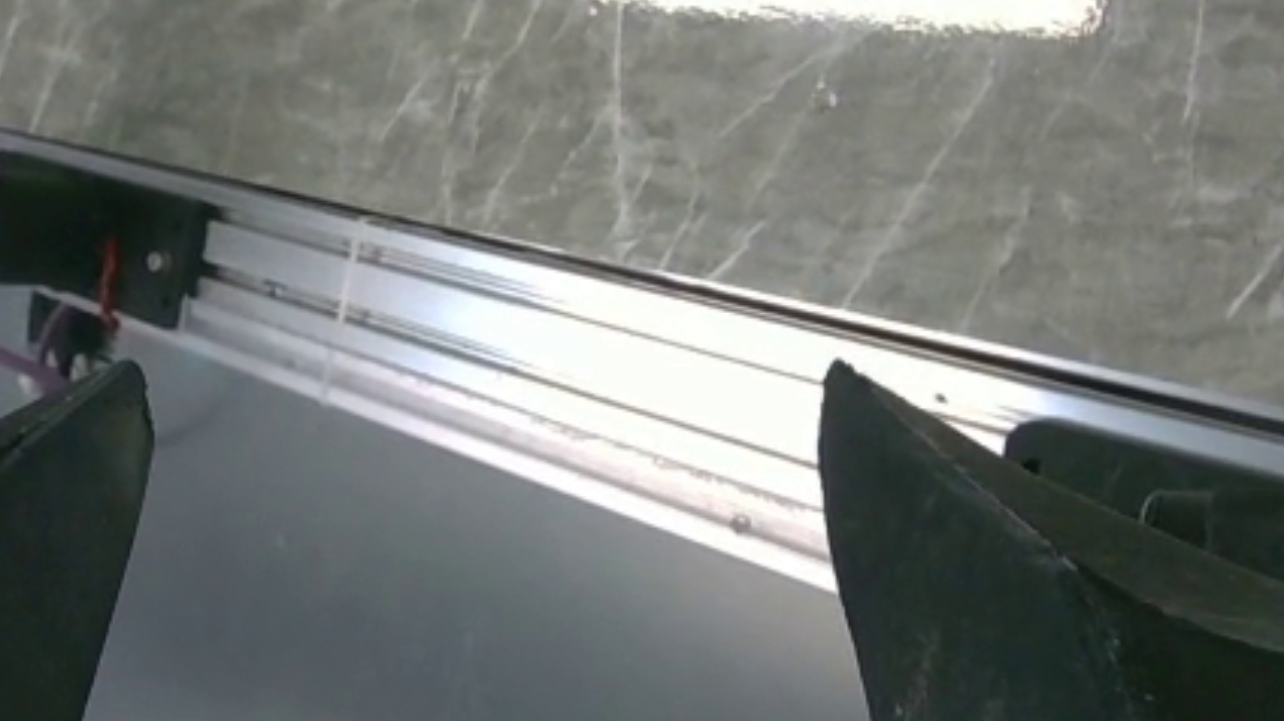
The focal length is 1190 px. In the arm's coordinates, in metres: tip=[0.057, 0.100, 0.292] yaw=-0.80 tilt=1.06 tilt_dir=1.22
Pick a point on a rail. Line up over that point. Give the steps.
Rail: at (528, 328)
Going straight down, the gripper lands at: (1065, 325)
Error right in the picture ≈ -0.209 m
Error up in the picture ≈ -0.005 m
Picture right, in the arm's axes = (cos(yaw), sin(yaw)) = (cos(-0.80), sin(-0.80)) = (0.697, -0.717)
Picture up, in the arm's axes = (-sin(yaw), cos(yaw)) = (0.717, 0.697)
Move = error right * picture right + error up * picture up = -0.209 * (0.697, -0.717) + (-0.005) * (0.717, 0.697) = (-0.149, 0.146) m
Goal = tip + move = (0.057, 0.100) + (-0.149, 0.146) = (-0.092, 0.246) m
Distance to move = sqrt((-0.149)^2 + 0.146^2) = 0.209 m
Lined up already (within 0.02 m)? 0.209 >= 0.02, so no
